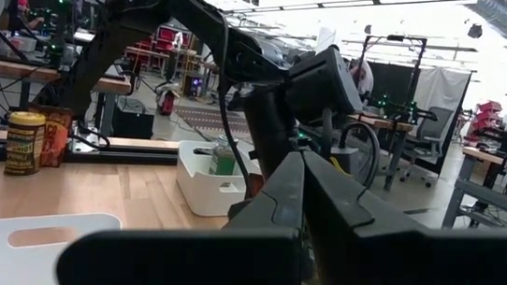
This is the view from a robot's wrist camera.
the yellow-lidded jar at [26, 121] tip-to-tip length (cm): 11.2
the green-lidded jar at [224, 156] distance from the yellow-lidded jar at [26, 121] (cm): 35.0
